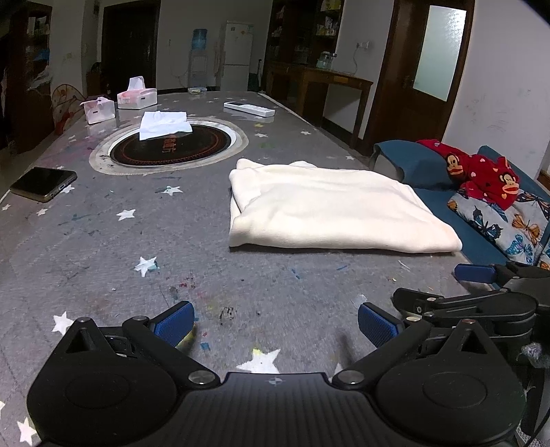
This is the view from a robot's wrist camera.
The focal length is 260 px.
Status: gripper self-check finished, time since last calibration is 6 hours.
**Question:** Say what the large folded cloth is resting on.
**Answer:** The star-patterned table

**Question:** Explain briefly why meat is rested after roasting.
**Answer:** So it keeps its juices

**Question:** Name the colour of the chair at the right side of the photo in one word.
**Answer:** Blue

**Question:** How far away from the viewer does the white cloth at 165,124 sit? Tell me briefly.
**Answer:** It's roughly 19.7 in from the lens.

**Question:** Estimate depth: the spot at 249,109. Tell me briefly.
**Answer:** I'd say 24.4 in.

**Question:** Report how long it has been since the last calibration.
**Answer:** It has been 6 hours since the last calibration.

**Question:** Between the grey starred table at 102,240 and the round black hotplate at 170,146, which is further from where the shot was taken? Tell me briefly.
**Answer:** The round black hotplate is further away.

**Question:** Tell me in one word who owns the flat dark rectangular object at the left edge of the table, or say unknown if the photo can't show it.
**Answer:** Unknown

